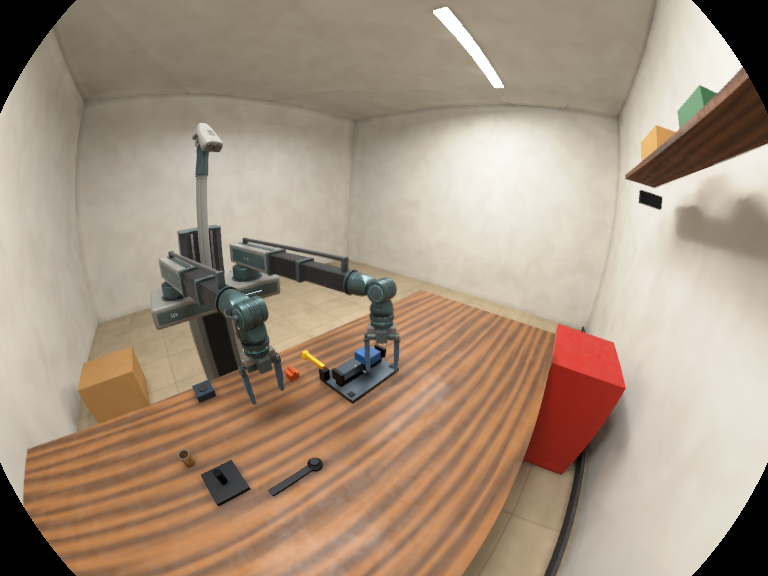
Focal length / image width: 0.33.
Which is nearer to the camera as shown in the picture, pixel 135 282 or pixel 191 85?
pixel 191 85

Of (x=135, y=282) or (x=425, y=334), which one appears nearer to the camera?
(x=425, y=334)

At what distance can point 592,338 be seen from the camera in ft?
4.04

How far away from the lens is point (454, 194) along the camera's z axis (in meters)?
3.75

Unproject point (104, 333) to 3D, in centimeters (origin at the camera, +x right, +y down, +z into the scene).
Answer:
(-360.5, 58.7, 179.6)

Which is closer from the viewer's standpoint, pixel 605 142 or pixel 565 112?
pixel 605 142

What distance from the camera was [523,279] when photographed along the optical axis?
336.6 cm

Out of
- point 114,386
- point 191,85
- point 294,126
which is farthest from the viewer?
point 294,126

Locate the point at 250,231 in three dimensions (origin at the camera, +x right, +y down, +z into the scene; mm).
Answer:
(-2206, -934, 3736)

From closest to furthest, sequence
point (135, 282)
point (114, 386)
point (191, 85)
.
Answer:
point (114, 386), point (191, 85), point (135, 282)

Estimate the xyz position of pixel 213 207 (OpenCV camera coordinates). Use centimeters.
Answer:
(-257.7, -121.7, 311.2)

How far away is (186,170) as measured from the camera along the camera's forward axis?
2582 millimetres

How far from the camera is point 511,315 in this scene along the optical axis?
3.31 metres

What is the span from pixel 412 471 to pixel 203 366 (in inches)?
48.19

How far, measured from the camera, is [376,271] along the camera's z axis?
4.88 meters

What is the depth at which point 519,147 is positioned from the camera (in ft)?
9.47

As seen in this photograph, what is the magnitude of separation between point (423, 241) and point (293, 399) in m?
3.96

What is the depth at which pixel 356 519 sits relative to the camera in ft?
1.14

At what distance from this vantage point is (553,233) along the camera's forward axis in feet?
9.59

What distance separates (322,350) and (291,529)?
2.123 feet

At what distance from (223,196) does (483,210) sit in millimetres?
3982

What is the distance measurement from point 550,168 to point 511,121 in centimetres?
90.3

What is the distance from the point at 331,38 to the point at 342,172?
3286 millimetres
